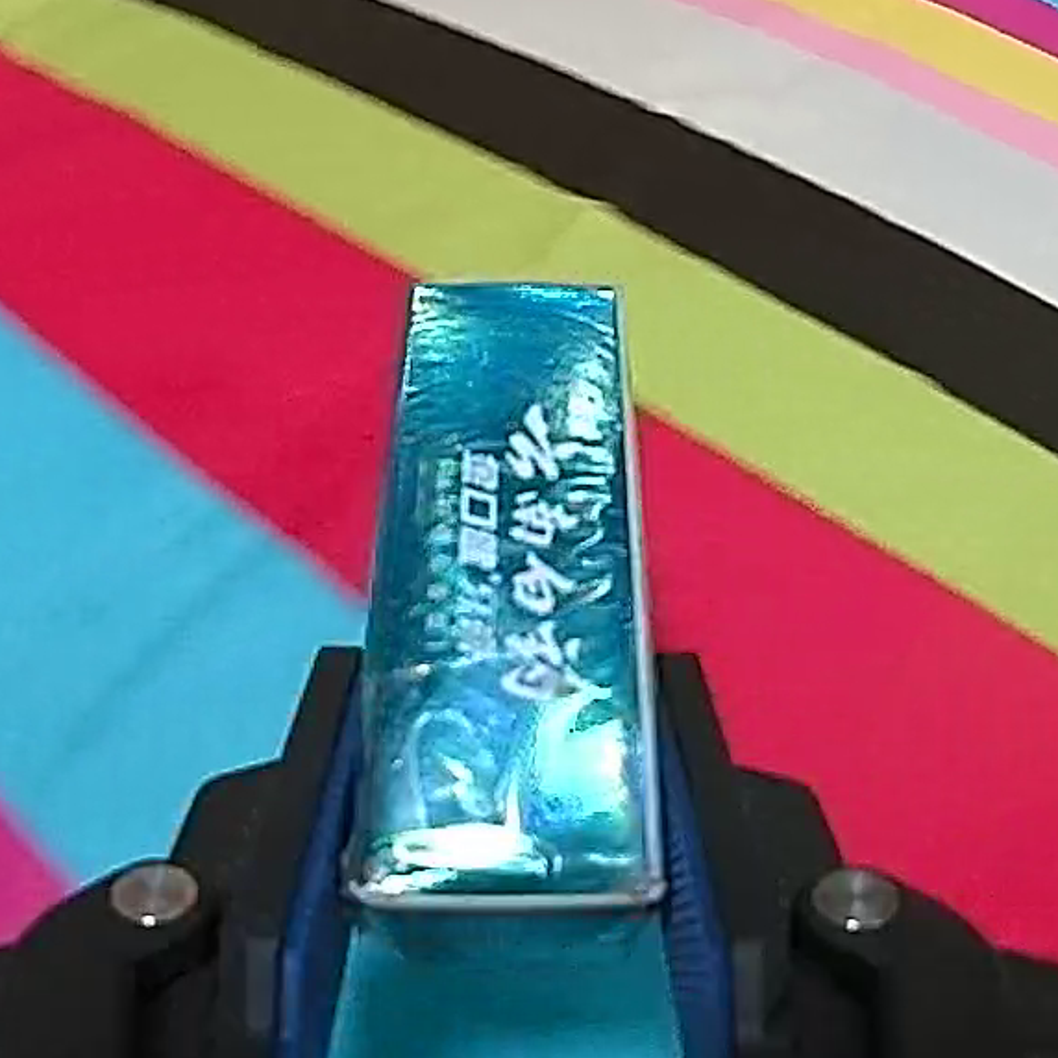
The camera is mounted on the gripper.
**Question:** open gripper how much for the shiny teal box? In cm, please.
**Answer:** about 2.6 cm

